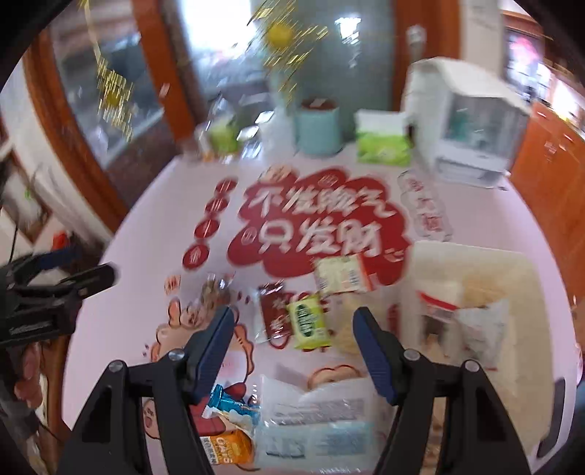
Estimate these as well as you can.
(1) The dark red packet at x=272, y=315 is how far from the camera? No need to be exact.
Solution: 29 centimeters or so.
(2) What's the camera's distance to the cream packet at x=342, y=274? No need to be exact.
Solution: About 31 centimeters.
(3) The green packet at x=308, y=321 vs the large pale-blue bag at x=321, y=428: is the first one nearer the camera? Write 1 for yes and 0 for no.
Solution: 0
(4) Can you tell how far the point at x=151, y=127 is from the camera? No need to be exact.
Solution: The point at x=151, y=127 sits about 124 centimeters away.
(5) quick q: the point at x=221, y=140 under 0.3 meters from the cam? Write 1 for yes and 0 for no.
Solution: 0
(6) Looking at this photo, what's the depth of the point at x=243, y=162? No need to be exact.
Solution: Close to 55 centimeters.
